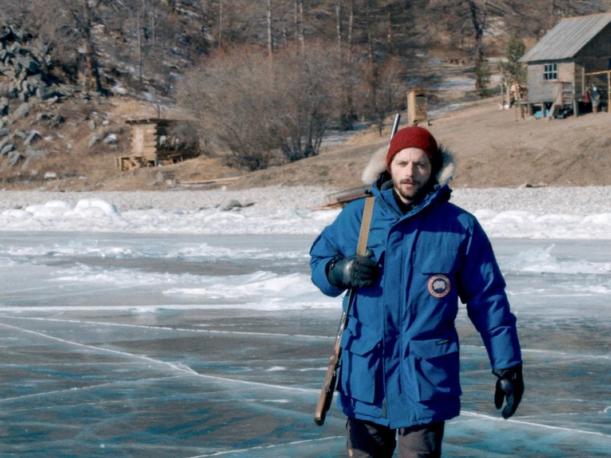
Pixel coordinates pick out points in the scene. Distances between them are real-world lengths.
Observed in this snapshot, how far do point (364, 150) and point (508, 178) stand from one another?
25.7 ft

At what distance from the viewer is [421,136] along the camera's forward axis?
3.85m

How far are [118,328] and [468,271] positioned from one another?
5882 mm

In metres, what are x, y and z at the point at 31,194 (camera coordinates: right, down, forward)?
(-9.42, -1.19, 38.92)

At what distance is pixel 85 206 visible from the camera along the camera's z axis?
27.3 meters

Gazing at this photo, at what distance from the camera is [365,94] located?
53932mm

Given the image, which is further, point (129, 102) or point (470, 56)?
point (470, 56)

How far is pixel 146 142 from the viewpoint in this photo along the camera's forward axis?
45168mm

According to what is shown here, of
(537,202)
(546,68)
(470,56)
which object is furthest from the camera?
(470,56)

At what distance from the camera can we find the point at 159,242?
18.8 metres

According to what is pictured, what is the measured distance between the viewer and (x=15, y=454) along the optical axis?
525cm

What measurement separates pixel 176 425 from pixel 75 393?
42.3 inches

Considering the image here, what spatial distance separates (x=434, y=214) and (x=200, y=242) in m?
15.5

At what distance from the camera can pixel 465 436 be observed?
5585 millimetres

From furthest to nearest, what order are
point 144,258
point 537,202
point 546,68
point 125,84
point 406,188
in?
point 125,84 → point 546,68 → point 537,202 → point 144,258 → point 406,188

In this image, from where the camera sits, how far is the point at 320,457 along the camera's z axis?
17.1 ft

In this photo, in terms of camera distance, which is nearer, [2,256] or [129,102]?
[2,256]

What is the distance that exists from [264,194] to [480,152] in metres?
8.17

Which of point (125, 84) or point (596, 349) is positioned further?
point (125, 84)

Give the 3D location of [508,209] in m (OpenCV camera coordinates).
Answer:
(4.78, -0.47, 26.73)

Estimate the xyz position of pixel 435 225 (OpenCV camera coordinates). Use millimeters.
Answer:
(435, -11, 3796)

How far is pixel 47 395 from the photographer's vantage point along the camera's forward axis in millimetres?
6538

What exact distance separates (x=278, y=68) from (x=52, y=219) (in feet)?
70.1
